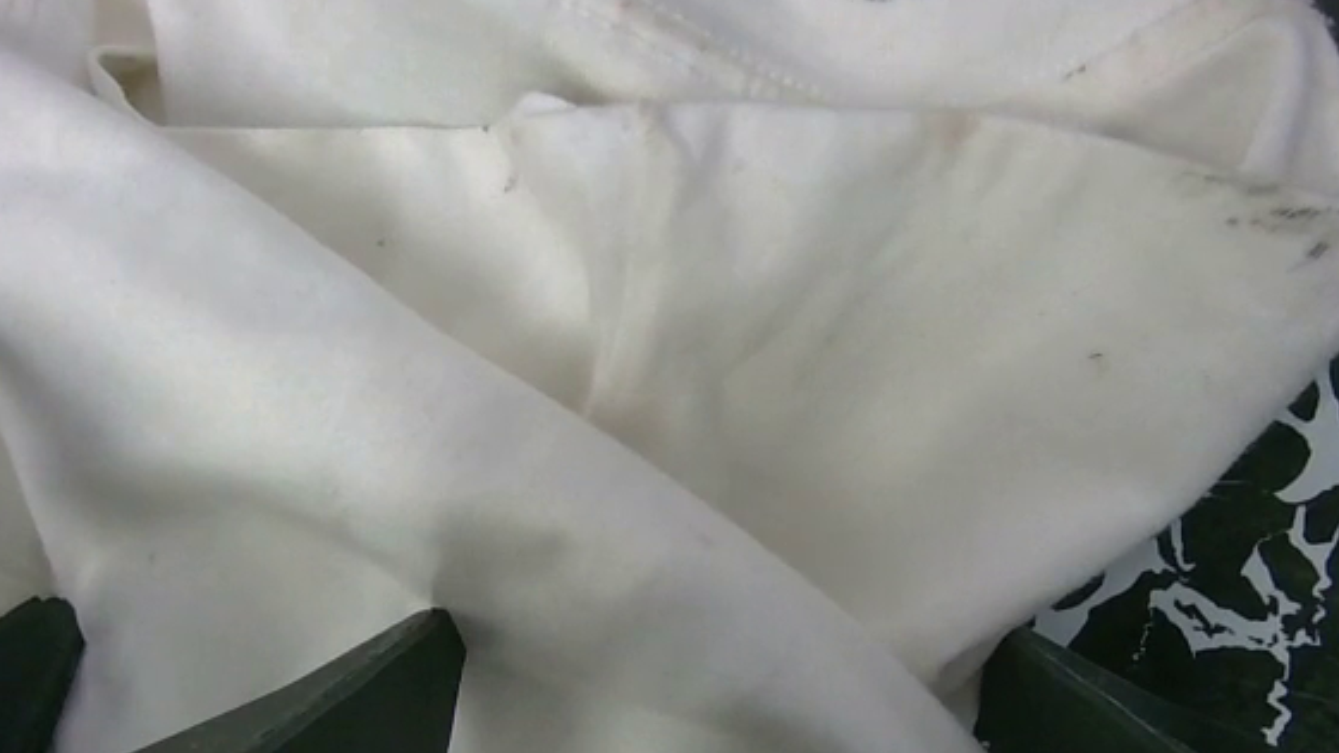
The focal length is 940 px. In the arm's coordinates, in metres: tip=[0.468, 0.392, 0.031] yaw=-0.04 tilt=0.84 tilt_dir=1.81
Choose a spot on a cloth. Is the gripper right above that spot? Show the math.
Cloth: at (706, 319)
Going straight down, the gripper lands at: (708, 641)
Offset right in the image: about 0.002 m
Offset up in the image: about 0.050 m
Image right, in the arm's axes = (cos(yaw), sin(yaw)) = (cos(-0.04), sin(-0.04)) = (0.999, -0.040)
Image up, in the arm's axes = (-sin(yaw), cos(yaw)) = (0.040, 0.999)
Move = offset right * image right + offset up * image up = 0.002 * (0.999, -0.040) + 0.050 * (0.040, 0.999) = (0.004, 0.050) m
Target = tip + move = (0.468, 0.392) + (0.004, 0.050) = (0.472, 0.442) m
Distance to move = sqrt(0.004^2 + 0.050^2) = 0.050 m
Lined up (within 0.02 m)? 0.050 >= 0.02, so no
